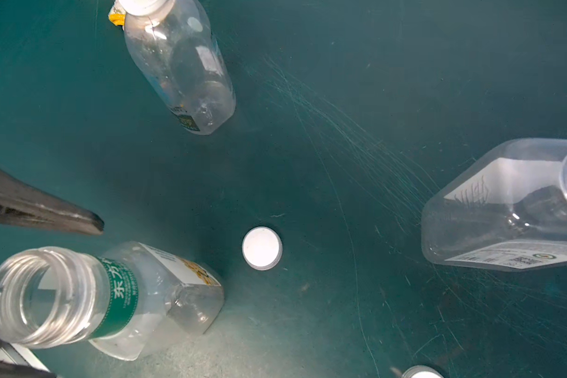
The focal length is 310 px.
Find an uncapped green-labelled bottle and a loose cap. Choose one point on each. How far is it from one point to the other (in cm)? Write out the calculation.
Uncapped green-labelled bottle: pixel (118, 297), depth ≈ 16.5 cm
Loose cap: pixel (263, 248), depth ≈ 31.9 cm
Offset across the image ≈ 8.1 cm
Depth offset = 31.9 − 16.5 = 15.4 cm
Total distance = √(offset across the image² + depth offset²) = √(8.1² + 15.4²) = 17.4 cm
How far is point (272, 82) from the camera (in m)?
0.369
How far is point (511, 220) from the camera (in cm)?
18.3
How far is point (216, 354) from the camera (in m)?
0.310
